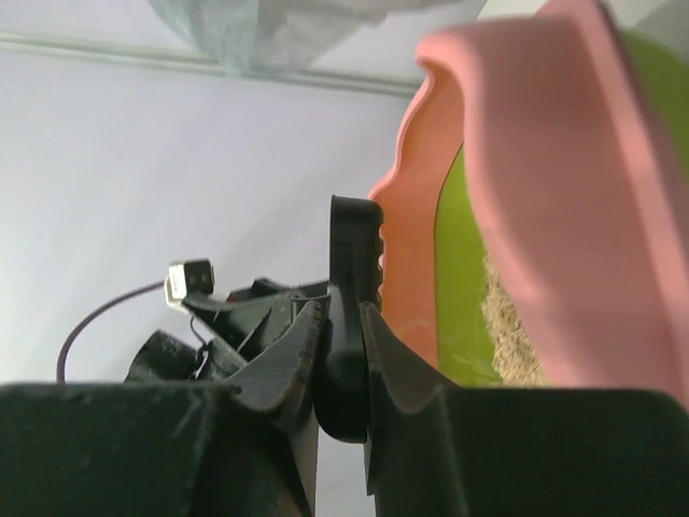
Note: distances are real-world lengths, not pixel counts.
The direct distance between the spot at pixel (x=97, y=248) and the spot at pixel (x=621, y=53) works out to 83.1 centimetres.
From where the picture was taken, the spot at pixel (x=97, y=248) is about 77.2 centimetres away.
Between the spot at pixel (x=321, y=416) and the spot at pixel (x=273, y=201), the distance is 74.8 centimetres.
